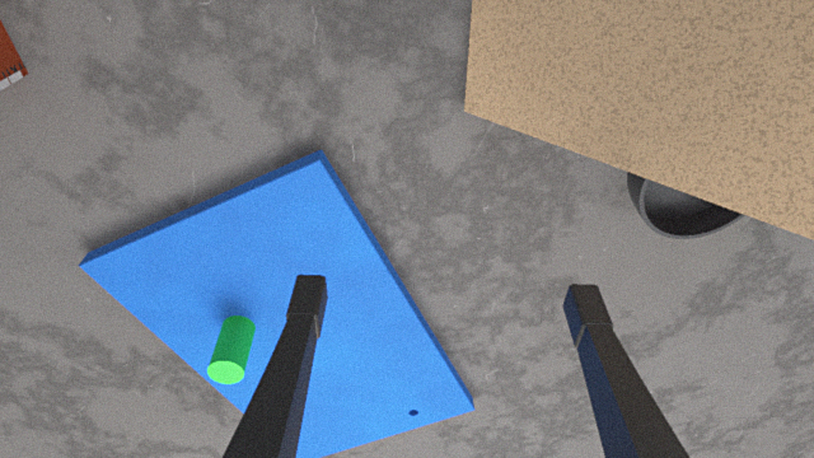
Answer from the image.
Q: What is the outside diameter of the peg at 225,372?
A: about 0.7 inches
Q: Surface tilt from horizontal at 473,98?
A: about 49°
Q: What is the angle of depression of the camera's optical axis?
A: about 54°
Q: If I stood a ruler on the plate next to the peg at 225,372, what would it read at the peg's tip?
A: about 1.2 inches
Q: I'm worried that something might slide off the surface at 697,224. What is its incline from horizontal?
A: about 87°
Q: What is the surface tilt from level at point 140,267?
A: about 0°
